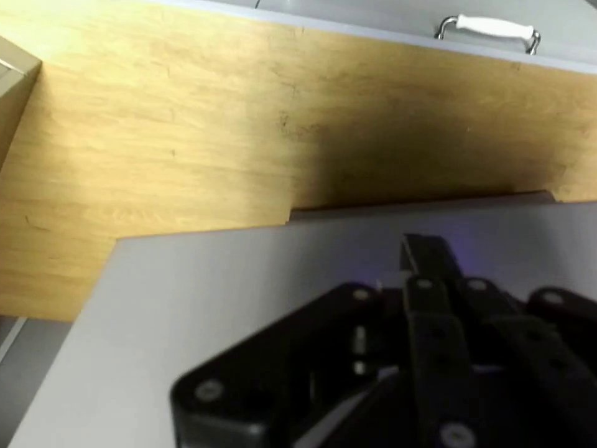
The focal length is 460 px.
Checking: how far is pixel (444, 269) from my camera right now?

about 13.7 cm

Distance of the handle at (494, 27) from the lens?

about 60.9 cm

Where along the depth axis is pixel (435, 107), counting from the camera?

about 55.2 cm

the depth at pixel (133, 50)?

about 53.1 cm

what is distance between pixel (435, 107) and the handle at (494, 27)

about 17.1 cm

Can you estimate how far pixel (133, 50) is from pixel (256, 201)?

about 25.1 cm

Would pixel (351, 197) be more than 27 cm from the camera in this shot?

yes

